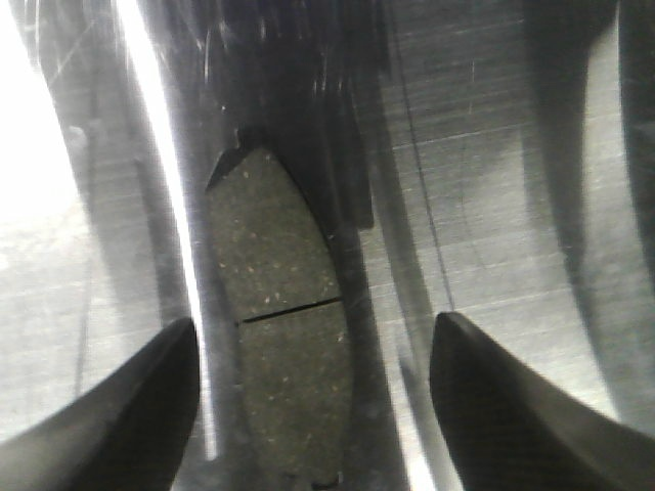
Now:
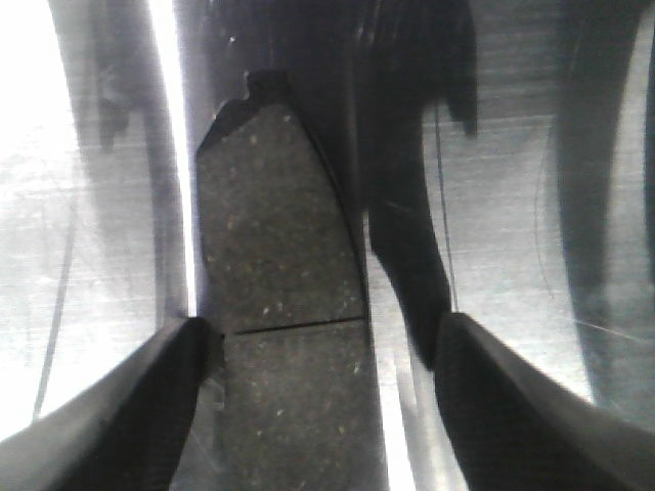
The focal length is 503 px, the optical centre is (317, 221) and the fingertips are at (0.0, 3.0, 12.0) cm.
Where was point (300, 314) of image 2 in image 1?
[293, 300]
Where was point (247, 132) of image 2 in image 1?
[240, 170]
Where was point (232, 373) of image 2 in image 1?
[246, 352]
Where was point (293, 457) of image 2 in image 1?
[299, 415]
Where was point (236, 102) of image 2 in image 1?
[231, 151]
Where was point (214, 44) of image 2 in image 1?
[211, 112]
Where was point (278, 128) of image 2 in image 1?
[263, 164]
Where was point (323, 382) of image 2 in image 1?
[316, 350]
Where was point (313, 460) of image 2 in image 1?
[315, 416]
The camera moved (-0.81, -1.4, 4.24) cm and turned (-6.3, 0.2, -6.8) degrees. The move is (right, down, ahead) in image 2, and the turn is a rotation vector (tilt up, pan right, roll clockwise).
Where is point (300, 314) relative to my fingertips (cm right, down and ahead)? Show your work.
In image 1: (293, 300)
Lens distortion: small
Without the rotation = (293, 300) rotated by (6.3, -0.2, 6.8) degrees = (286, 241)
Disparity in y = 241 - 314 = -73 px
Pixels from centre = 241 - 221 = 20 px
Depth = (focal length × move down - pixels from centre × move ahead) / disparity = (503 × (-1.4) - 20 × 4.24) / (-73) = (-704.2 - 84.8) / (-73) = -789 / (-73) = 10.8 cm
Right of the camera = (x - centre x) × depth / focal length = (300 - 317) × 10.8 / 503 = -0.4 cm
Down from the camera = (y - centre y) × depth / focal length = (314 - 221) × 10.8 / 503 = 2.0 cm
From the fingertips = (right, down, depth) - fingertips = (-0.4, 2.0, 10.8) - (0.0, 3.0, 12.0) = (-0.4, -1.0, -1.2) cm
Would the fingertips close on that exact spot? maybe
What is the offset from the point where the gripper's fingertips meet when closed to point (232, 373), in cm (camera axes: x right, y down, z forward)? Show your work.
In image 1: (246, 352)
Lens distortion: small
Without the rotation = (246, 352) rotated by (6.3, -0.2, 6.8) degrees = (234, 285)
Disparity in y = 285 - 373 = -88 px
Pixels from centre = 285 - 221 = 64 px
Depth = (focal length × move down - pixels from centre × move ahead) / disparity = (503 × (-1.4) - 64 × 4.24) / (-88) = (-704.2 - 271.36) / (-88) = -975.56 / (-88) = 11.1 cm
Right of the camera = (x - centre x) × depth / focal length = (232 - 317) × 11.1 / 503 = -1.9 cm
Down from the camera = (y - centre y) × depth / focal length = (373 - 221) × 11.1 / 503 = 3.4 cm
From the fingertips = (right, down, depth) - fingertips = (-1.9, 3.4, 11.1) - (0.0, 3.0, 12.0) = (-1.9, 0.4, -0.9) cm
Would the fingertips close on that exact spot? yes
